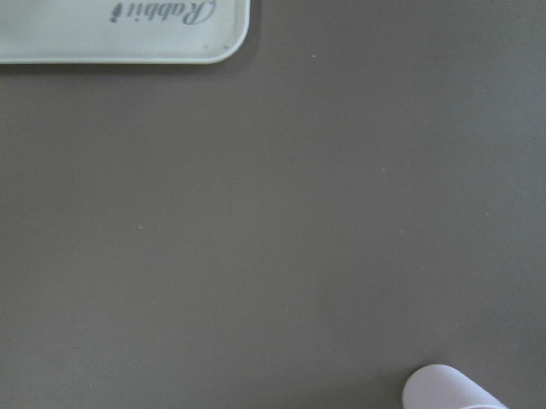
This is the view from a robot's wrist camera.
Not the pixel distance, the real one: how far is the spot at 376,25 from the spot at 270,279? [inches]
8.1 in
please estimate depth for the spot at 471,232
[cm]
30.4 cm
